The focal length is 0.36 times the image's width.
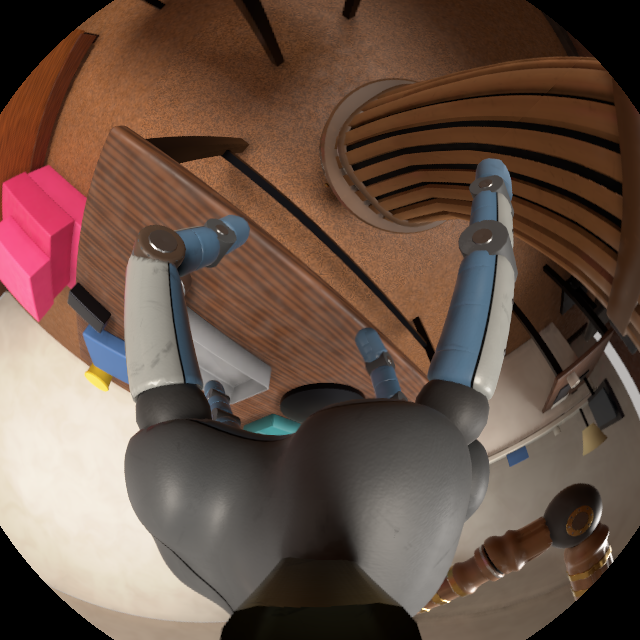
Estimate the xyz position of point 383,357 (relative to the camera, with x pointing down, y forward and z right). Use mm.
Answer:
(31, 183, 52)

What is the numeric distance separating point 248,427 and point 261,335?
0.49m

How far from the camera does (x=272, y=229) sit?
1.05 m

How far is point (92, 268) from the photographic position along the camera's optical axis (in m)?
0.31

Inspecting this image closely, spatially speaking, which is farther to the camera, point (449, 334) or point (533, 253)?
point (533, 253)

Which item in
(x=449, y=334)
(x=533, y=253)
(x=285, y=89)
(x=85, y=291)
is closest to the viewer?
(x=449, y=334)

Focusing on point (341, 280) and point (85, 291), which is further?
point (341, 280)

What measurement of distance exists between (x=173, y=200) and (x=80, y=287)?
1.221 ft

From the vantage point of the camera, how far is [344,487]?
25 mm

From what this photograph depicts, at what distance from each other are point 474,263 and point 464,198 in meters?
0.51

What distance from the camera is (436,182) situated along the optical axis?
46.5 centimetres

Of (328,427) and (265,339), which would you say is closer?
(328,427)

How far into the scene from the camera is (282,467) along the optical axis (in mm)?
33

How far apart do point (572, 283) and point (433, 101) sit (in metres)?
2.12

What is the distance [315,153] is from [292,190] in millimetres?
202

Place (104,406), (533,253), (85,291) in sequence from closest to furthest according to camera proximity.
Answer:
(85,291), (533,253), (104,406)

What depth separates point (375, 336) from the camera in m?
0.19

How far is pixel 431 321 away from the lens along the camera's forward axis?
1.49 metres

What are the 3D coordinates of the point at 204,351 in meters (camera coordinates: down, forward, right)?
(0.073, 0.480, -0.266)

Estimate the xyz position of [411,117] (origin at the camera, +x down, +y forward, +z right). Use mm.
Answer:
(-417, 314, 189)

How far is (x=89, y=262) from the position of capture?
0.984ft

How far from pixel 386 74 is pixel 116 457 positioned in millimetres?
4073

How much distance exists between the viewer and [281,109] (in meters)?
0.66
